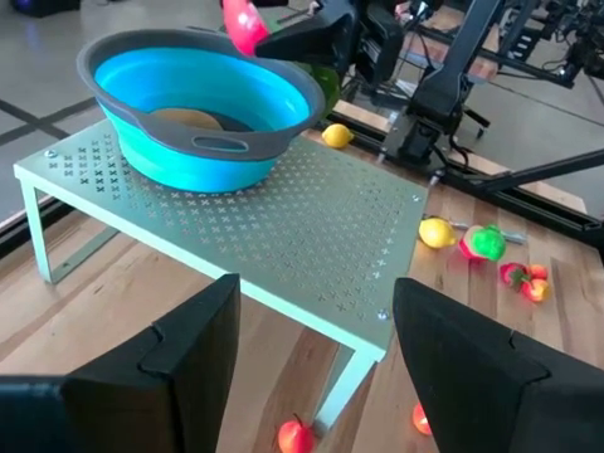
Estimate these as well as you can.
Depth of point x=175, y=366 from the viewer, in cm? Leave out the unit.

6.0

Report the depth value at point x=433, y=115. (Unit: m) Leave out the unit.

0.720

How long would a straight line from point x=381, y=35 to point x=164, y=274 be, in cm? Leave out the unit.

33.1

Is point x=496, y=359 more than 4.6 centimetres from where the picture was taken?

Yes.

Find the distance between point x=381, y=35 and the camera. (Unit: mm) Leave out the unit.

304

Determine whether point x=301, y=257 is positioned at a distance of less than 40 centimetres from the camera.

Yes.

